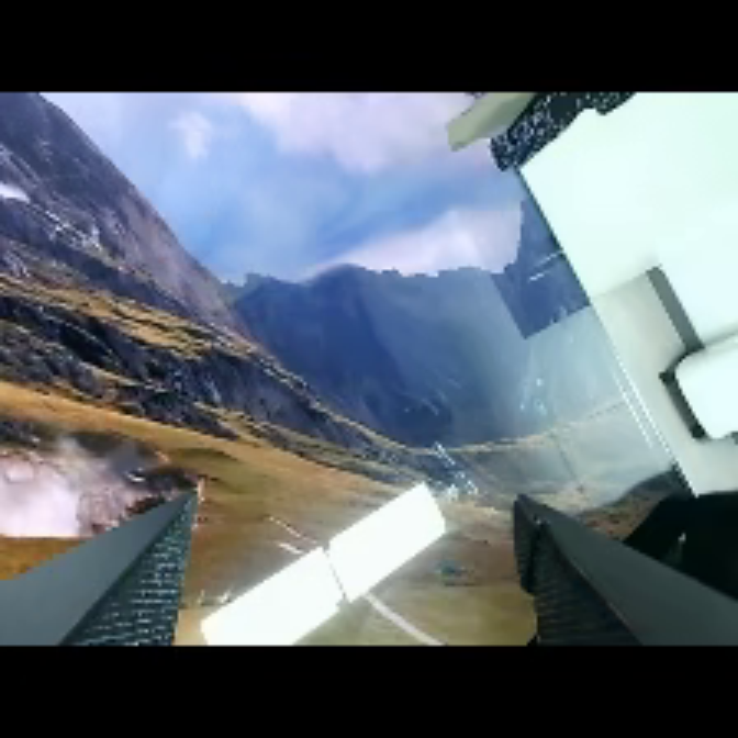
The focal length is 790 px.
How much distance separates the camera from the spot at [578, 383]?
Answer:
Around 97.9 cm
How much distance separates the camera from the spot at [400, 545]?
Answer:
Around 70.0 cm
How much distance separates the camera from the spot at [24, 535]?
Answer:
Around 49.4 cm
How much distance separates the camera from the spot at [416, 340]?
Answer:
Around 80.7 cm
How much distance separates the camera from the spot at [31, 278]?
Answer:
Around 55.6 cm
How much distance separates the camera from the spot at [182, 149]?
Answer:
Around 65.1 cm
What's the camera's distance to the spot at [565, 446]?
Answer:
Around 91.7 cm
